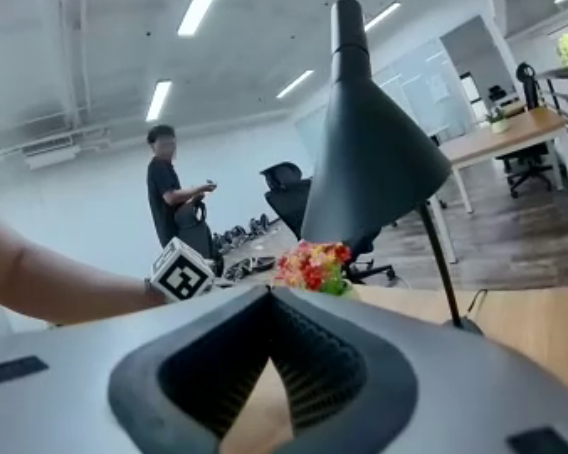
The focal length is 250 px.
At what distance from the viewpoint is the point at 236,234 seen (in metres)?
5.627

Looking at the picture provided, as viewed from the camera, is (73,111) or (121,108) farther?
(121,108)

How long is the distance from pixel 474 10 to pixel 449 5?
47.9 cm

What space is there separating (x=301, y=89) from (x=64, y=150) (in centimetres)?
513.8

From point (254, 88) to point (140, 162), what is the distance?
3512 mm

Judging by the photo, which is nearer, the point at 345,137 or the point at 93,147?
the point at 345,137

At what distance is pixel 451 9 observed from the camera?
3.005 m

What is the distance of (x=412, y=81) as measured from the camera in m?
4.182

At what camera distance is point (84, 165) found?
4007 mm

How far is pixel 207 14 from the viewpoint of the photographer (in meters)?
2.691

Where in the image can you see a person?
(175, 182)

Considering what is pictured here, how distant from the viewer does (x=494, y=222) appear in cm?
188.4

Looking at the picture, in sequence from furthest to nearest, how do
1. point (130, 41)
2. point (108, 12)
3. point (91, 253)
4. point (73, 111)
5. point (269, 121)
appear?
point (269, 121)
point (91, 253)
point (73, 111)
point (130, 41)
point (108, 12)

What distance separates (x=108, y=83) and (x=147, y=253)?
125.80 inches

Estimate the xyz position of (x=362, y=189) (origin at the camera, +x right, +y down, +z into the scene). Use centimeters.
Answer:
(5.8, -2.7, 18.3)

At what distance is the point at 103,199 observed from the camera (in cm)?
421.3

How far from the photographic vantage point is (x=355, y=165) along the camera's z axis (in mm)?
194

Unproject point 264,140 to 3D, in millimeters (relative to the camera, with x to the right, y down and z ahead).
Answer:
(-487, -2168, 6119)
